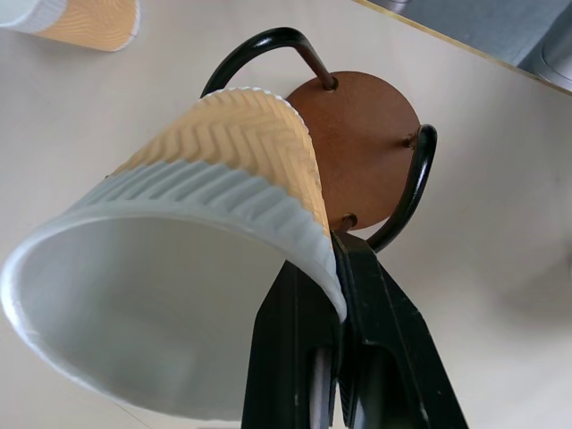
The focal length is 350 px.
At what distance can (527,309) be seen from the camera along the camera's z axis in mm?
245

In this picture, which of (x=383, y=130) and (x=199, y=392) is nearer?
(x=199, y=392)

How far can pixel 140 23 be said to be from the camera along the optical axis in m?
0.257

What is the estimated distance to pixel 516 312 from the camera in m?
0.247

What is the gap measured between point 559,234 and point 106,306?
266 millimetres

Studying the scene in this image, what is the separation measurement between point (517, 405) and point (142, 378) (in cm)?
29.2

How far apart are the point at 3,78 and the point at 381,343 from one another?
0.375m

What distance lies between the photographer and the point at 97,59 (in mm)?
271

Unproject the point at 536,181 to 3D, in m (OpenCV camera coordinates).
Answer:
(0.161, -0.022, 0.225)

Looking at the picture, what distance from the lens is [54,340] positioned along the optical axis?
7.4cm

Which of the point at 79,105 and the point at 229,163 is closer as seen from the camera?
the point at 229,163

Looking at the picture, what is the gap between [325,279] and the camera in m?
0.064

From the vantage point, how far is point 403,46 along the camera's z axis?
0.222m

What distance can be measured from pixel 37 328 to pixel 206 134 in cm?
5.4

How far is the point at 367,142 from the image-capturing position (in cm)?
23.3

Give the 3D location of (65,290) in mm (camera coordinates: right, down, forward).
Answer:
(-47, 16, 74)

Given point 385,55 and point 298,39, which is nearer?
point 298,39

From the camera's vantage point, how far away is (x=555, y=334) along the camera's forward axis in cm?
24.5

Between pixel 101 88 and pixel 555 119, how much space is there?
0.323 metres

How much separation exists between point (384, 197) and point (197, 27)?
17.8 cm

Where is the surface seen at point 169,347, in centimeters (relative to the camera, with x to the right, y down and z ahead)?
(-3.2, 3.6, 9.5)

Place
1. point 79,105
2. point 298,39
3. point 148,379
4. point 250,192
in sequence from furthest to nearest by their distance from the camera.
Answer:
point 79,105 → point 298,39 → point 148,379 → point 250,192

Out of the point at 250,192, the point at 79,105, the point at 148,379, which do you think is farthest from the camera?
the point at 79,105
